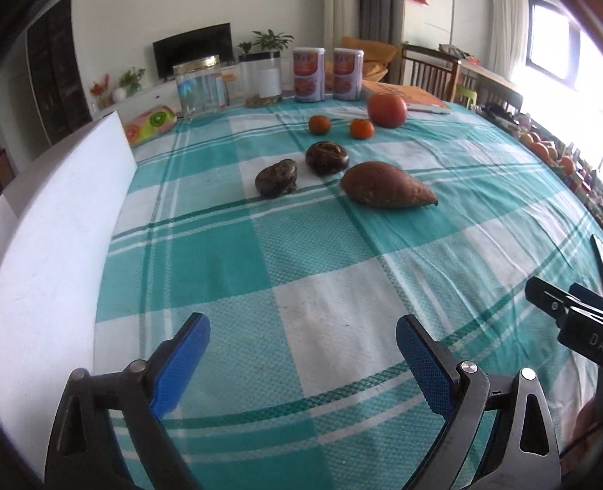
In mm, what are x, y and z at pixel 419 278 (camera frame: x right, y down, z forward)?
(86, 24, 158)

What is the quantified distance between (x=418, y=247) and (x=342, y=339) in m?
0.100

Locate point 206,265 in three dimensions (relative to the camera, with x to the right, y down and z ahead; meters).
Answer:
(-0.071, 0.015, 0.171)

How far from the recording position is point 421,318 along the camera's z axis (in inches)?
5.42

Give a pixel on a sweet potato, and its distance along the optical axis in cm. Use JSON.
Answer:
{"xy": [383, 184], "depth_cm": 18.5}

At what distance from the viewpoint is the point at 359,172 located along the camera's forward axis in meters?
0.190

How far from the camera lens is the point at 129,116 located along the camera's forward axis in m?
1.888

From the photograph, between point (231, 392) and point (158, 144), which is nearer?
point (231, 392)

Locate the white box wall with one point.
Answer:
(52, 240)

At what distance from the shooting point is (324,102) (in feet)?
1.428

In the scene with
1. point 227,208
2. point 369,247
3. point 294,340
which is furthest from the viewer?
point 227,208

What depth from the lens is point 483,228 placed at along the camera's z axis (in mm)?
193

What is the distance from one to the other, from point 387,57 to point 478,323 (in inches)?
92.86

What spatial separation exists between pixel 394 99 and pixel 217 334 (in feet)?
1.288

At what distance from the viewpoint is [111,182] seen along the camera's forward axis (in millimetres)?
205

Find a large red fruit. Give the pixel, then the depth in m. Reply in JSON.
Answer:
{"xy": [387, 110], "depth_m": 0.320}

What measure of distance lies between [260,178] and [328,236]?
0.082 m

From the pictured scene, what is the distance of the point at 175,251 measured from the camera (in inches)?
7.11

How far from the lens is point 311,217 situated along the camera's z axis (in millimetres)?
201

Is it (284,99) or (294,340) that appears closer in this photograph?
(294,340)
